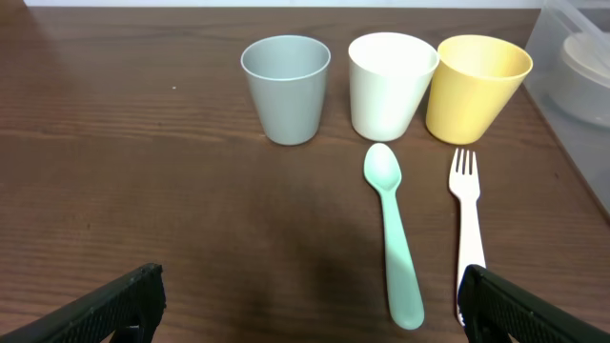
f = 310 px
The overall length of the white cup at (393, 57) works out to 9.9 cm.
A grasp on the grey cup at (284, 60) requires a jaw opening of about 6.4 cm.
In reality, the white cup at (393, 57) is 6.6 cm wide.
